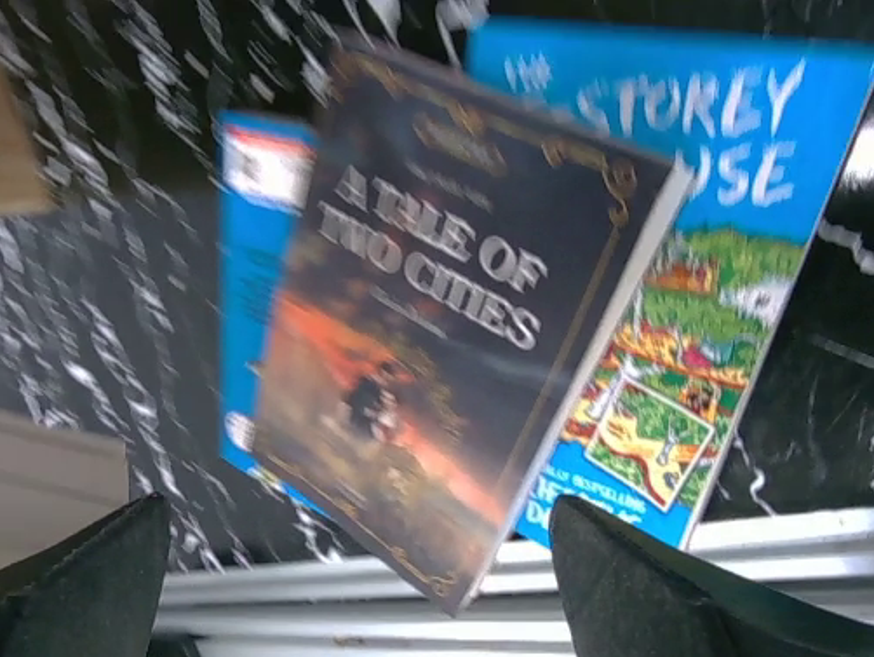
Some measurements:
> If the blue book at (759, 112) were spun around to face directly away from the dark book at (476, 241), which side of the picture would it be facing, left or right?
right
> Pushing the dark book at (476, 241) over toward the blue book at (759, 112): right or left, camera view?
right
